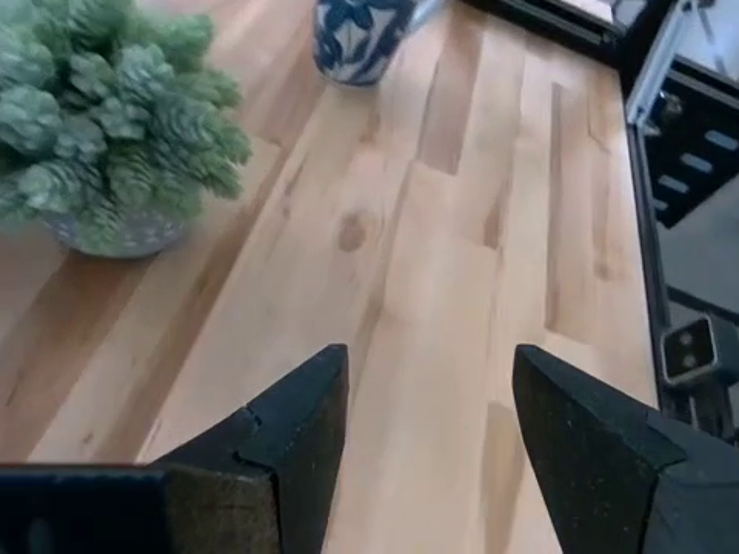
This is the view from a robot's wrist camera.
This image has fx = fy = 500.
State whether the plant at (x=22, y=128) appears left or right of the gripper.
left
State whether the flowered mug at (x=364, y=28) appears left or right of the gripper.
left
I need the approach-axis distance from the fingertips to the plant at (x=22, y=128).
97 mm
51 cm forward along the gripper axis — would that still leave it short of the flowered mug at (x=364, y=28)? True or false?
false
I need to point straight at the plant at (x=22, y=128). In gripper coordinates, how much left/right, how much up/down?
left by 150 mm / up by 46 mm
